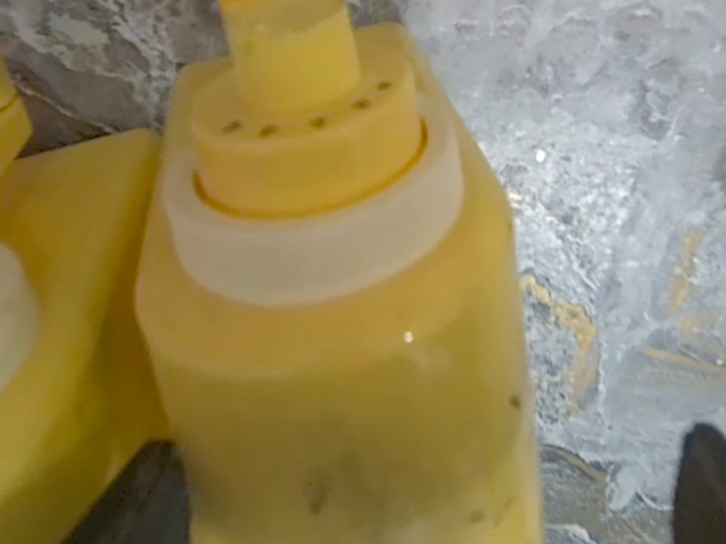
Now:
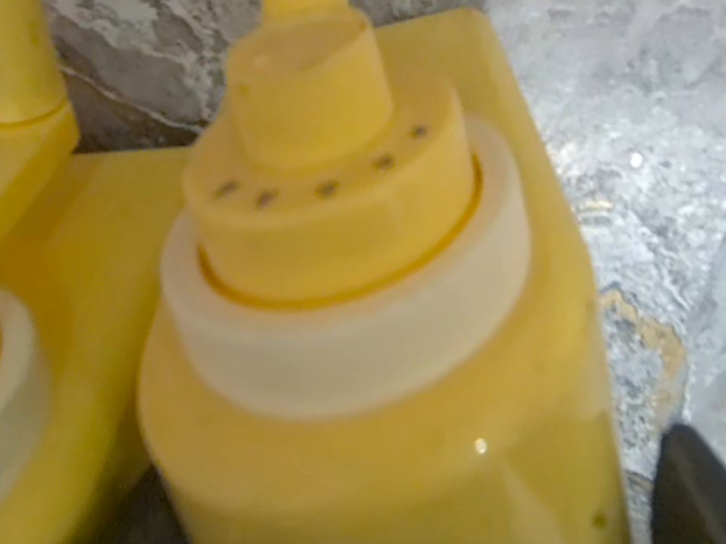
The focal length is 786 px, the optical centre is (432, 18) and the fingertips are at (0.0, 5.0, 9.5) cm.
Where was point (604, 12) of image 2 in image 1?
[503, 25]
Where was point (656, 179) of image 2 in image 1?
[559, 172]
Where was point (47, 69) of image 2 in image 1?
out of view
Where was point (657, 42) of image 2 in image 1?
[551, 50]
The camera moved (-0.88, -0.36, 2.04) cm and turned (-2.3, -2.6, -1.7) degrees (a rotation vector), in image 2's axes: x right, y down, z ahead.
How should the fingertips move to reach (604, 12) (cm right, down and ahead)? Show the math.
Same point in image 1: (503, 25)
Lens distortion: small
Corrected for the turn = (503, 25) rotated by (2.3, 2.6, 1.7) degrees = (539, -4)
Shift in x = 539 - 604 = -65 px
Pixels from centre = 539 - 432 = 107 px
Depth = (focal length * move right - pixels from centre * move ahead) / shift = (786 * (-0.88) - 107 * 2.04) / (-65) = (-691.68 - 218.28) / (-65) = -909.96 / (-65) = 14.0 cm
Right of the camera = (x - centre x) * depth / focal length = (604 - 432) * 14.0 / 786 = 3.1 cm
Down from the camera = (y - centre y) * depth / focal length = (12 - 18) * 14.0 / 786 = -0.1 cm
From the fingertips = (right, down, depth) - fingertips = (3.1, -0.1, 14.0) - (0.0, 5.0, 9.5) = (3.1, -5.1, 4.5) cm
Between the fingers? no
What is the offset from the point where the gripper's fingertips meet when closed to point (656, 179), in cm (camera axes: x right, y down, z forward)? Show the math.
Same point in image 1: (559, 172)
Lens distortion: small
Corrected for the turn = (559, 172) rotated by (2.3, 2.6, 1.7) degrees = (591, 145)
Shift in x = 591 - 656 = -65 px
Pixels from centre = 591 - 432 = 159 px
Depth = (focal length * move right - pixels from centre * move ahead) / shift = (786 * (-0.88) - 159 * 2.04) / (-65) = (-691.68 - 324.36) / (-65) = -1016.04 / (-65) = 15.6 cm
Right of the camera: about 4.5 cm
Down from the camera: about 3.0 cm
From the fingertips = (right, down, depth) - fingertips = (4.5, 3.0, 15.6) - (0.0, 5.0, 9.5) = (4.5, -2.0, 6.1) cm
Between the fingers? no
